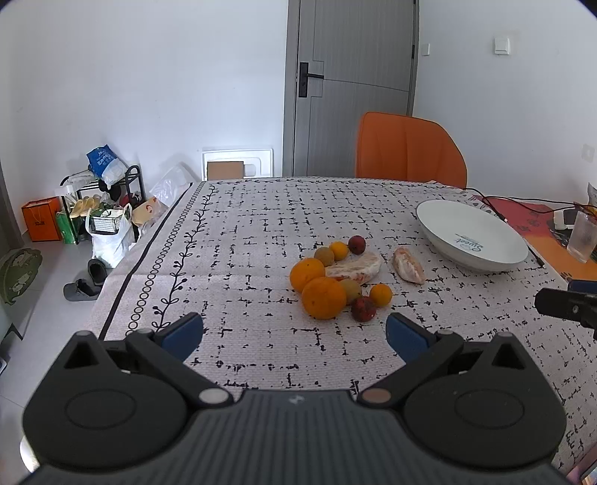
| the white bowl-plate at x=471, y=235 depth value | 41.3 centimetres |
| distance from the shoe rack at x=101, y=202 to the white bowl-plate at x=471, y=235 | 199.4 centimetres |
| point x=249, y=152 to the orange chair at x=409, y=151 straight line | 109.9 centimetres |
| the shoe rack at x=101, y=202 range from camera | 152.8 centimetres |
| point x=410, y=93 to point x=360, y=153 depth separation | 77.9 centimetres |
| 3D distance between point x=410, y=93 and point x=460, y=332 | 185.3 centimetres |
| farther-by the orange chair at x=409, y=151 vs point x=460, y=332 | 64.4 centimetres |
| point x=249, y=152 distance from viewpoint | 168.9 centimetres |
